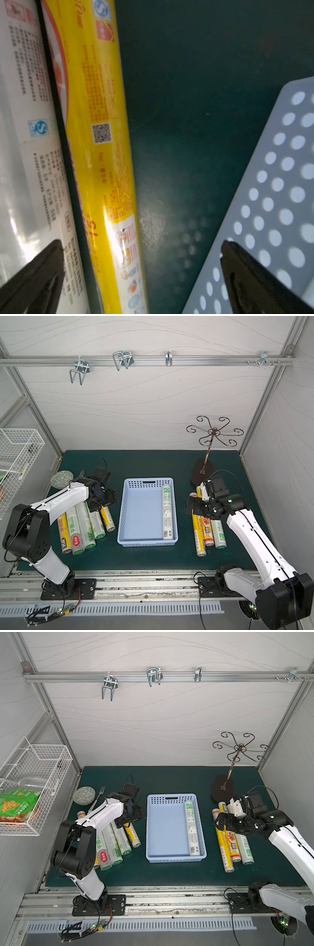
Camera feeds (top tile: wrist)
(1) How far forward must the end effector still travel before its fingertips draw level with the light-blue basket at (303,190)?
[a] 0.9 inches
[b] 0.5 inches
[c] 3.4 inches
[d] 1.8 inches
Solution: [a]
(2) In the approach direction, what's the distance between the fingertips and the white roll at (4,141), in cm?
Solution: 1.9 centimeters
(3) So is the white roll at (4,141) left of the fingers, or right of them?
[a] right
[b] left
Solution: [b]
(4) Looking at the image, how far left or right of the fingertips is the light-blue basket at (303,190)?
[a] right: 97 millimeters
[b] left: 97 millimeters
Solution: [a]
